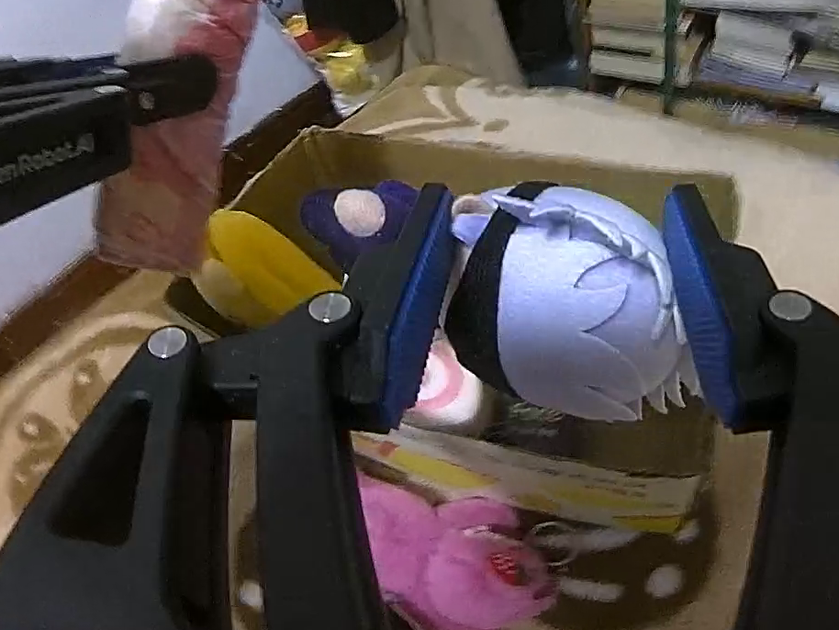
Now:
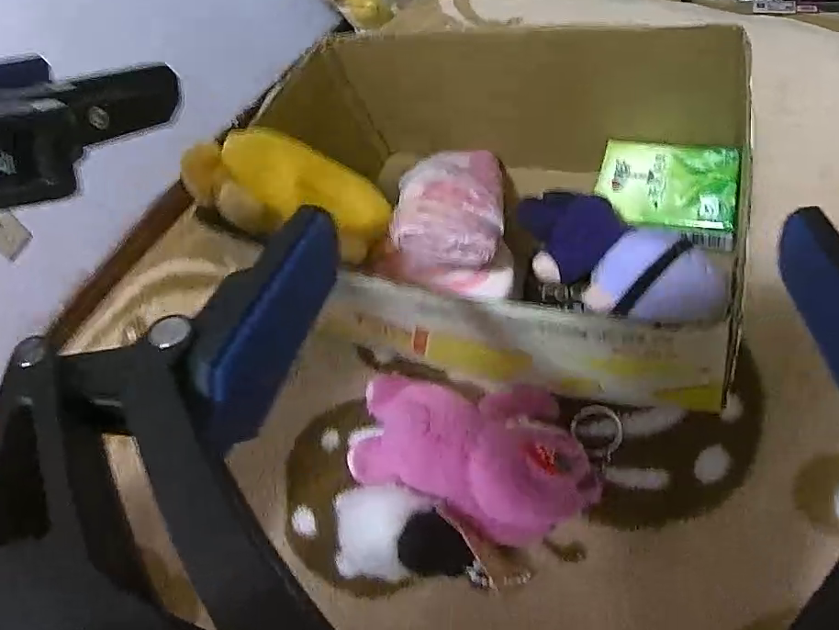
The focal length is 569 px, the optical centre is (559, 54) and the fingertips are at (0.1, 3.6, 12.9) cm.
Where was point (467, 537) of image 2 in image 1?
out of view
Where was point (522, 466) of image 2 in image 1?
[479, 573]
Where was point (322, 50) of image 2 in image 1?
[306, 140]
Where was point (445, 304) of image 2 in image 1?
[416, 427]
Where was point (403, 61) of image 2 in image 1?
[388, 163]
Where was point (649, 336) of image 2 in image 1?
[621, 481]
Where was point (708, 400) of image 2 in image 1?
[665, 525]
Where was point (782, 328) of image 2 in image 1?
[743, 464]
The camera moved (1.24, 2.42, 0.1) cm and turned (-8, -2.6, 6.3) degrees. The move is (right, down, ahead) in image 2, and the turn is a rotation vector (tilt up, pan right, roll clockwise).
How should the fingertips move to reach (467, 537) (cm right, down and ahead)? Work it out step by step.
Same point in image 1: out of view, so can't triangulate
Estimated depth: about 17.1 cm
Right of the camera: about -3.8 cm
Down from the camera: about 20.1 cm
From the fingertips = (right, down, depth) - fingertips = (-3.8, 20.1, 17.1) - (0.1, 3.6, 12.9) = (-3.9, 16.5, 4.2) cm
If I closed now, would that point be between the fingertips? no
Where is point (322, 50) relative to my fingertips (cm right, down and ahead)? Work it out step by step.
Same point in image 1: (306, 140)
Lens distortion: too large to triangulate
Estimated depth: about 31.9 cm
Right of the camera: about -14.1 cm
Down from the camera: about -0.3 cm
From the fingertips = (right, down, depth) - fingertips = (-14.1, -0.3, 31.9) - (0.1, 3.6, 12.9) = (-14.2, -3.9, 19.0) cm
If I closed now, would that point be between the fingertips? no
